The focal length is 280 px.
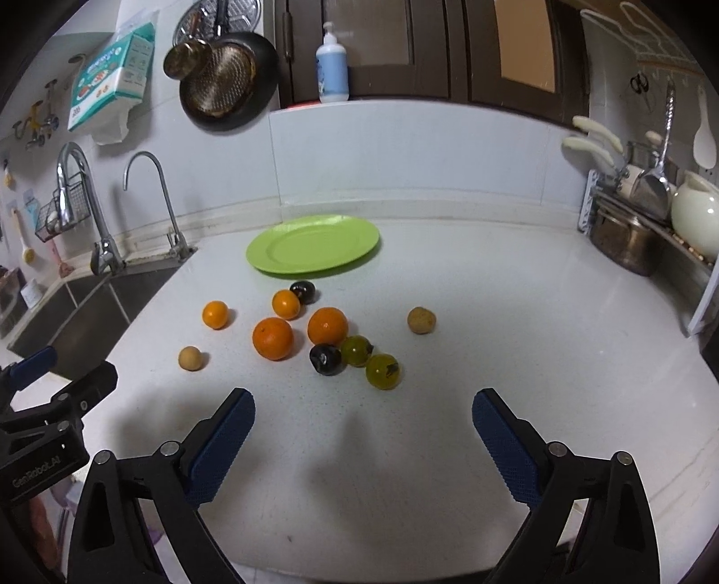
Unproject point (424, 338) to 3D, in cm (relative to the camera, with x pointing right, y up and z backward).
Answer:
(6.2, -3.0, -27.6)

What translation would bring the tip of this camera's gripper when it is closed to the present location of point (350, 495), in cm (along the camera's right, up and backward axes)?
(-1.0, -8.9, -2.7)

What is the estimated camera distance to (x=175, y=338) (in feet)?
0.95

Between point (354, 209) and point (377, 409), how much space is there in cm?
43.3

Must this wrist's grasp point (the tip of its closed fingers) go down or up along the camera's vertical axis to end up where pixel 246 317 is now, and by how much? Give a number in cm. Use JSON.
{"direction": "up", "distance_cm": 2.5}

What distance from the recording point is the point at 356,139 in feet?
1.51

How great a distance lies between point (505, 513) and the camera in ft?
0.43

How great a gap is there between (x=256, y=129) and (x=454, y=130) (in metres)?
0.39

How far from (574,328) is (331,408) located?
0.30 metres

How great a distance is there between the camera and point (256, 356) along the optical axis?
0.27m

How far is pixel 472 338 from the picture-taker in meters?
0.27

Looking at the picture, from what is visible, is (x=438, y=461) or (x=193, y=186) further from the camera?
(x=193, y=186)

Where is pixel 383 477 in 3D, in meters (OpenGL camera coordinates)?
(0.014, -0.117, -0.167)

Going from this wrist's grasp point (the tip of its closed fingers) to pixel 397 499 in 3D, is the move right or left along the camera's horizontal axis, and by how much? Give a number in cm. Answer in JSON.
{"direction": "right", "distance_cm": 2.2}

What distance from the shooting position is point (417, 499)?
15.1cm

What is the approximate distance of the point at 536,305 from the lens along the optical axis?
1.012 ft

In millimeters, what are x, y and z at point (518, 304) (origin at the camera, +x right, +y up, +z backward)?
(195, 5, -311)

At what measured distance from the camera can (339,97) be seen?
1.373ft

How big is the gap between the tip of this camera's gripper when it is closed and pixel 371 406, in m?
0.10

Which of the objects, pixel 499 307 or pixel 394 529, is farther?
pixel 499 307

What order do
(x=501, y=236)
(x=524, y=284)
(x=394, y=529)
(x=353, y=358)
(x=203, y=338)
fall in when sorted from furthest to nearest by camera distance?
(x=501, y=236) → (x=524, y=284) → (x=203, y=338) → (x=353, y=358) → (x=394, y=529)

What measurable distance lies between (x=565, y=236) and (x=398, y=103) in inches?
18.07

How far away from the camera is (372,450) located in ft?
0.60

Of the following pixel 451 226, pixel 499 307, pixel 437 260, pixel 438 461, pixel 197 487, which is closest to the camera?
pixel 197 487

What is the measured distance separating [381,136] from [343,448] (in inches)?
20.15

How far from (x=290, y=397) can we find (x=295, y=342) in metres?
0.07
